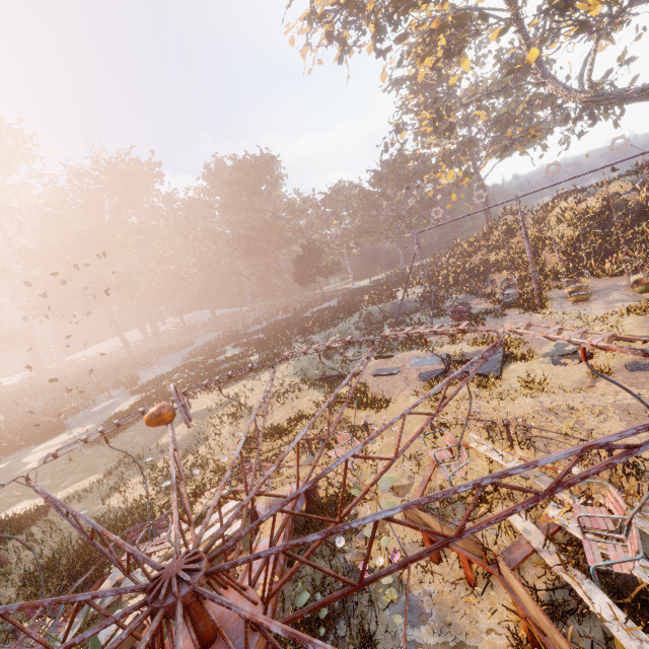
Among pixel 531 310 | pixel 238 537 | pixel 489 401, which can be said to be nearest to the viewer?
pixel 238 537

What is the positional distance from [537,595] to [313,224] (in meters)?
61.5

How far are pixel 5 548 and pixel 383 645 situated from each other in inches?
464

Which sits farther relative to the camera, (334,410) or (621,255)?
(621,255)

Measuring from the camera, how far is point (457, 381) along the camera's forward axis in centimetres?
1234

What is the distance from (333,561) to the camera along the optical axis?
21.9 ft

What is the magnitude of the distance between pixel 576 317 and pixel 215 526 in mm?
16540

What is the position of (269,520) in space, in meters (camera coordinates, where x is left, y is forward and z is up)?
(1.21, 7.12, -4.31)

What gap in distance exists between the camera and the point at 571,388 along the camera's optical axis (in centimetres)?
995

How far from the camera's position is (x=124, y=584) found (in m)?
6.92

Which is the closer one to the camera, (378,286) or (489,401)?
(489,401)

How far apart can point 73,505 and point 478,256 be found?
35.5m

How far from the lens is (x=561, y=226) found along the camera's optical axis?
75.9ft

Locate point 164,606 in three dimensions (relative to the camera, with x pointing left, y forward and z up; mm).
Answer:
(1397, 2838, -2470)

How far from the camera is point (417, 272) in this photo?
41.7m

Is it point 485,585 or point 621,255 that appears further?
point 621,255

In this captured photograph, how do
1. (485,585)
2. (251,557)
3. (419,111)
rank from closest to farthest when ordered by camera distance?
(251,557) < (485,585) < (419,111)

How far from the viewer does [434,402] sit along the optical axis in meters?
11.2

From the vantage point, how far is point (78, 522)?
4.77m

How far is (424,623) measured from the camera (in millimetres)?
5055

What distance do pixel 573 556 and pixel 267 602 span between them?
5.08 meters

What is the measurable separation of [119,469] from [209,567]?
1410 cm

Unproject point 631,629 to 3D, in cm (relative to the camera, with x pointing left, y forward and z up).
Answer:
(-336, 356, -334)
